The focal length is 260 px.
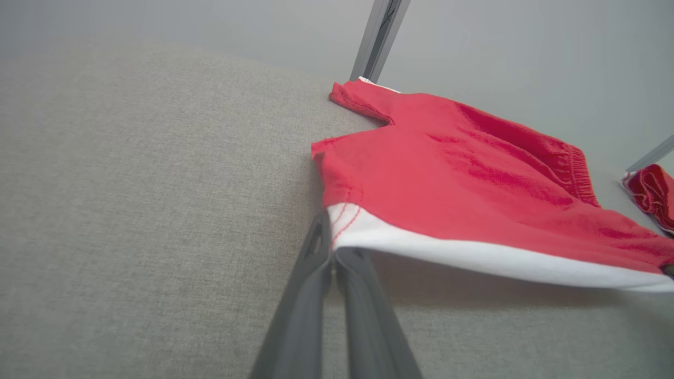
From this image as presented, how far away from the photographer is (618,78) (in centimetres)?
65.3

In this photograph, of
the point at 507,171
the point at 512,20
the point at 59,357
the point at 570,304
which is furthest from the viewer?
the point at 512,20

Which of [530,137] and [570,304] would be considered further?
[530,137]

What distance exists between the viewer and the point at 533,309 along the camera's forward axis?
0.600ft

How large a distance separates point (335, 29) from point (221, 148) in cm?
51.4

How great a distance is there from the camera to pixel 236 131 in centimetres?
22.1

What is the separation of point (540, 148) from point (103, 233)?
1.325ft

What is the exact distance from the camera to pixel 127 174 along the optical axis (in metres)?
0.17

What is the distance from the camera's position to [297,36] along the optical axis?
583 mm

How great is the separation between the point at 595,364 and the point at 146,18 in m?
0.87

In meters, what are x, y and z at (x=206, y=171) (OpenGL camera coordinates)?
(-0.093, 0.020, -0.184)

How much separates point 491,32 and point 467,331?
69.9cm

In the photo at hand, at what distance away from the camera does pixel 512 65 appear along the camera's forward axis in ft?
2.11

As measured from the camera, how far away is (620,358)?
179 millimetres

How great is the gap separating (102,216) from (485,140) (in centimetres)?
34.8

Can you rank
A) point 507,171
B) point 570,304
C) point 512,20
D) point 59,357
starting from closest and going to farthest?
point 59,357
point 570,304
point 507,171
point 512,20

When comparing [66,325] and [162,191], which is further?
[162,191]

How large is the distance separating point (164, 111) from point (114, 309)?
16.7 centimetres

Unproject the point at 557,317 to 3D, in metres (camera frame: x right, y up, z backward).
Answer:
(0.163, -0.087, -0.184)

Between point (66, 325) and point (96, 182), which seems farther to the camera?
point (96, 182)

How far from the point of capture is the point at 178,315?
0.408 feet

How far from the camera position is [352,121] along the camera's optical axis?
11.21 inches

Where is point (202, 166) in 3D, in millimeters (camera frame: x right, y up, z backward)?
(-96, 24, -186)
